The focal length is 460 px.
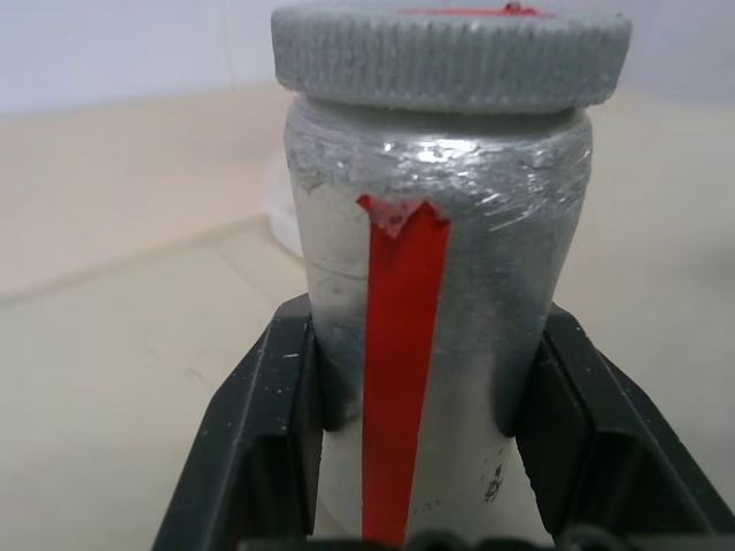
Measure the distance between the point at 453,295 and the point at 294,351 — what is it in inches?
1.03

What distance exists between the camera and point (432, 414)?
0.227 ft

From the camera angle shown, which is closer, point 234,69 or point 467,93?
point 467,93

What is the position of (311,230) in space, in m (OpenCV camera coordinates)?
(-0.008, -0.007, 0.065)

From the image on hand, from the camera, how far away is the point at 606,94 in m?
0.057

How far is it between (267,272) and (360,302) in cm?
16.5

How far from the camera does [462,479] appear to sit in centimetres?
7.9

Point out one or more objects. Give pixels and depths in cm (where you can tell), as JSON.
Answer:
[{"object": "grey ribbed lid", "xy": [450, 52]}, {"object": "jar", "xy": [435, 311], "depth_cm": 6.0}]

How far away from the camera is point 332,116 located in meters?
0.060

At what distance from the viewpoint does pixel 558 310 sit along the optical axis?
3.13 inches

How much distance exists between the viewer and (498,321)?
0.062 metres

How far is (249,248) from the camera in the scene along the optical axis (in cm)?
24.0

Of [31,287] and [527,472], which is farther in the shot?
[31,287]

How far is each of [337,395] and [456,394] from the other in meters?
0.021

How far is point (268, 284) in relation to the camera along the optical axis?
0.212m

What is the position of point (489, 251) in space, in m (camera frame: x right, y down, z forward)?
(0.016, -0.003, 0.058)
